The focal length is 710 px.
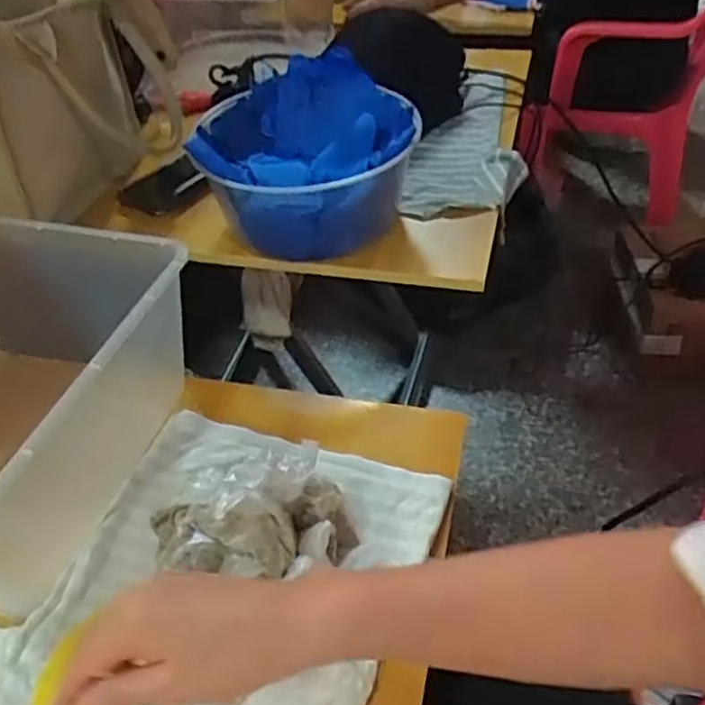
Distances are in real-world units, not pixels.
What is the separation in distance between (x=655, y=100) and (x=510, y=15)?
45.7 cm

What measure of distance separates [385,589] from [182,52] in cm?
119.2

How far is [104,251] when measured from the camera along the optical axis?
60.1cm

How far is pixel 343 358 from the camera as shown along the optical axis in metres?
1.385

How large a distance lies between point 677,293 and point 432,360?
45.0cm

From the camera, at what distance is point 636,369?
50.49 inches

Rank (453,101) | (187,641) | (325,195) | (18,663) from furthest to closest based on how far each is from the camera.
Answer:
(453,101) → (325,195) → (18,663) → (187,641)

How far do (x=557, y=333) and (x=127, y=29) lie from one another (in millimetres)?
927

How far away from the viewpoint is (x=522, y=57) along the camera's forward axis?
107.3cm

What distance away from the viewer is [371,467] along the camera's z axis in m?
0.566

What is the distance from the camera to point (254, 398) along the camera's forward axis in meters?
0.640

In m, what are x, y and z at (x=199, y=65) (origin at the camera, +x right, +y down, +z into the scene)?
(-0.275, -0.516, 1.270)

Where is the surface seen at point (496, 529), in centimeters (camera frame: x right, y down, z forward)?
(22.4, 27.6, 109.8)

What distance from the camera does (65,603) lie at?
0.489 metres

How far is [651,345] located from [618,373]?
91mm

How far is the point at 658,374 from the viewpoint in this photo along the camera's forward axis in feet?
4.171

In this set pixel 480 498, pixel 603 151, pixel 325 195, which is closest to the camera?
pixel 325 195

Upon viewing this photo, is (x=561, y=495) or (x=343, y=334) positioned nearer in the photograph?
(x=561, y=495)

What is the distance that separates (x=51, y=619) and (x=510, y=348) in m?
1.048

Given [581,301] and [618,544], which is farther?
[581,301]

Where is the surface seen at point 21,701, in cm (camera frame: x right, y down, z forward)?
(-21.3, 22.5, 44.8)

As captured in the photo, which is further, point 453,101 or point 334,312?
point 334,312

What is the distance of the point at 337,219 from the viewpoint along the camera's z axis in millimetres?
671
